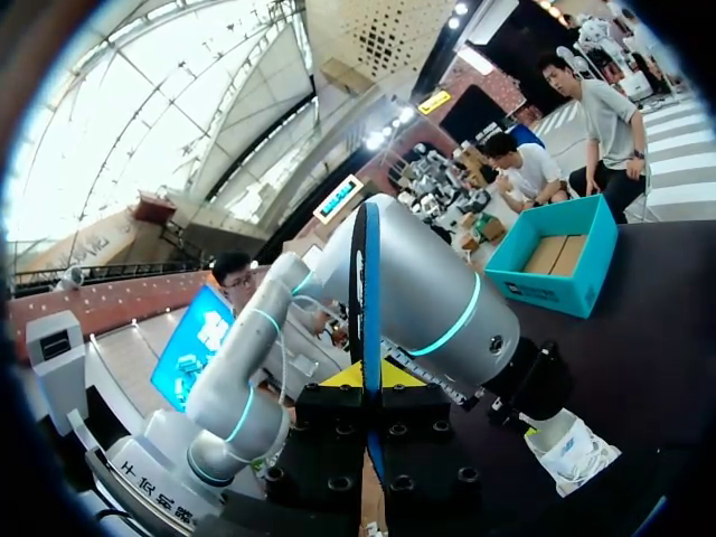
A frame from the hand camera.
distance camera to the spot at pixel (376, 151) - 6.25 metres.
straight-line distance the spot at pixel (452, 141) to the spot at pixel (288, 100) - 4.48 metres.
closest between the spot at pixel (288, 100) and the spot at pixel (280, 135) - The spot at pixel (288, 100).
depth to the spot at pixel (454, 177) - 4.00 metres.
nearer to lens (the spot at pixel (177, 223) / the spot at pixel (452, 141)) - The spot at pixel (177, 223).
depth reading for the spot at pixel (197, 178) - 4.09 metres.
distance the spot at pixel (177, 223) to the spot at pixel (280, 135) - 3.51 metres.
